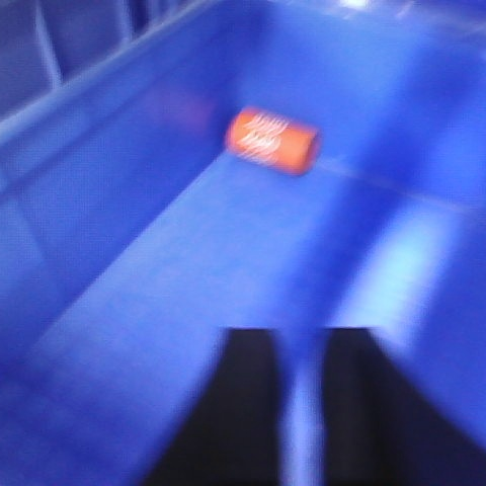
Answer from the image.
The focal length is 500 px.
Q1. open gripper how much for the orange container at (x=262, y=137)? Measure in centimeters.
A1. About 5 cm.

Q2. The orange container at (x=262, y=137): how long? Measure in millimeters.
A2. It's about 90 mm long.

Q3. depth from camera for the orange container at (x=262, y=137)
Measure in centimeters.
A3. About 48 cm from the camera.

